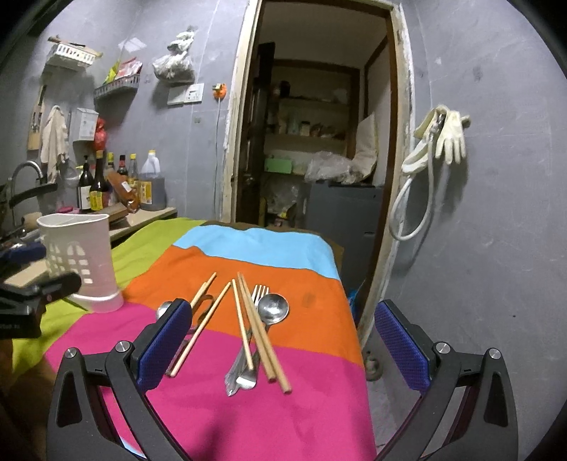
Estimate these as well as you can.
estimated 3D distance, pixel x=337, y=96 to pixel x=432, y=277 (cm):
188
depth reading for the fork (cm):
32
sensor-to-chopsticks @ x=260, y=333 distance (cm):
23
distance from pixel x=448, y=311 to pixel x=266, y=205 (cm):
169
pixel of the doorway:
x=319, y=141
the spoon @ x=272, y=309 depth (cm):
28
